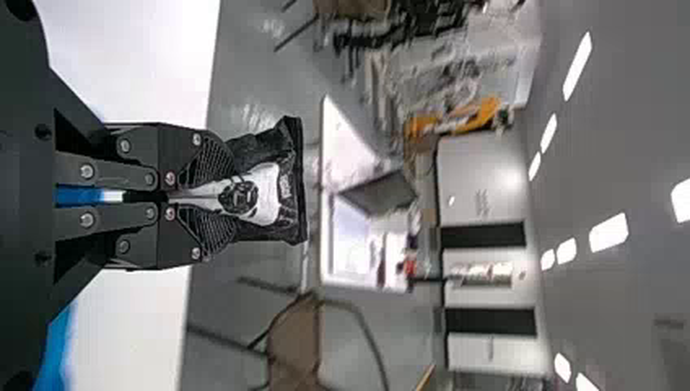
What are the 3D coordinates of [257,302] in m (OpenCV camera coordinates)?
(-0.493, 0.580, 1.891)

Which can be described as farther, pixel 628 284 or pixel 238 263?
pixel 628 284

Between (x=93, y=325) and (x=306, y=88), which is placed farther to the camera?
(x=306, y=88)

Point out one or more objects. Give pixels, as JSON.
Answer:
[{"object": "black packet", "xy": [269, 149]}]

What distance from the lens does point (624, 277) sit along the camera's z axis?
3936 mm

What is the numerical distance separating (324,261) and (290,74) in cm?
184.0

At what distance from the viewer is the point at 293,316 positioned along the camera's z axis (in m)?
1.383

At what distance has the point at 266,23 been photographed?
2223 millimetres

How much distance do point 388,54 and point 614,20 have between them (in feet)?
8.221

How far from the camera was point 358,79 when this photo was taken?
395.0cm

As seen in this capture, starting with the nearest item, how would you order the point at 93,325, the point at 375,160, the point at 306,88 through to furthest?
the point at 93,325, the point at 375,160, the point at 306,88

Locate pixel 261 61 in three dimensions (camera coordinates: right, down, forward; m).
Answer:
(-0.543, -0.815, 2.158)

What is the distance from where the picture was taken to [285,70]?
2.423 m

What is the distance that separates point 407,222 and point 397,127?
4.332m

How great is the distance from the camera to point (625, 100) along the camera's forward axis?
11.793 ft

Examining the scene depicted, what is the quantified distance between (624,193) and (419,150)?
92.42 inches

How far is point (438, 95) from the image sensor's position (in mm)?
4851

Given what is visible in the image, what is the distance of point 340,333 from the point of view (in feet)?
10.581
